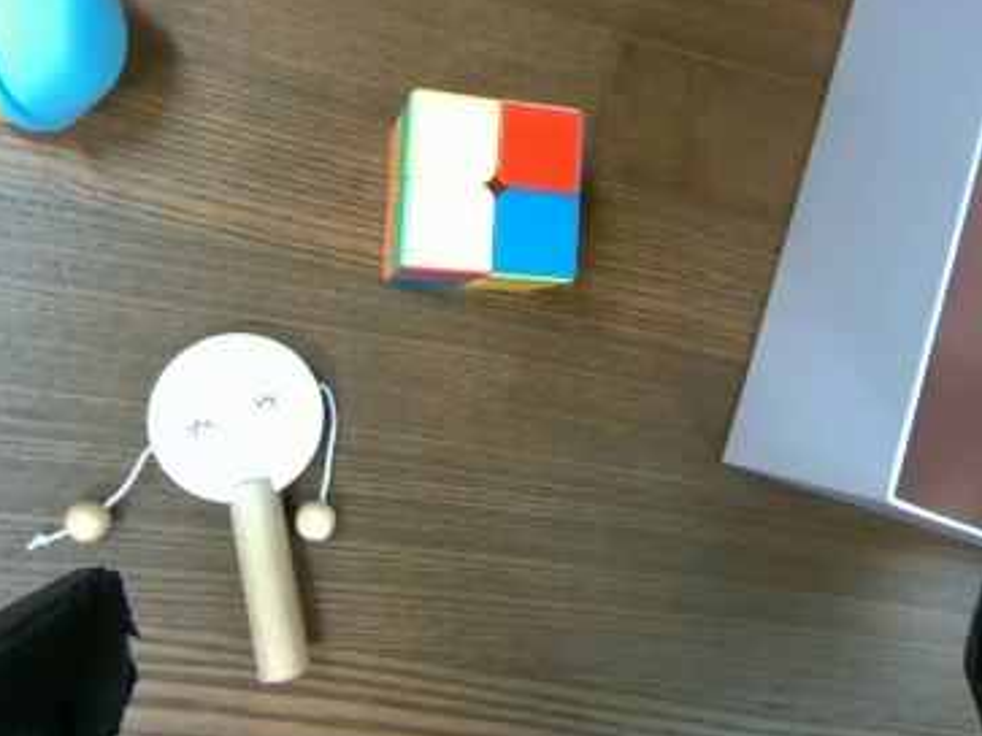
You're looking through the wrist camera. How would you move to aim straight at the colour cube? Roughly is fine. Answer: Needs 0.02m to the left and 0.00m up to point at the colour cube.
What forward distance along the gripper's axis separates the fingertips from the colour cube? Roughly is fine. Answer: Around 0.17m forward.
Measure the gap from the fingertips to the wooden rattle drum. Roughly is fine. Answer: Close to 0.19m.
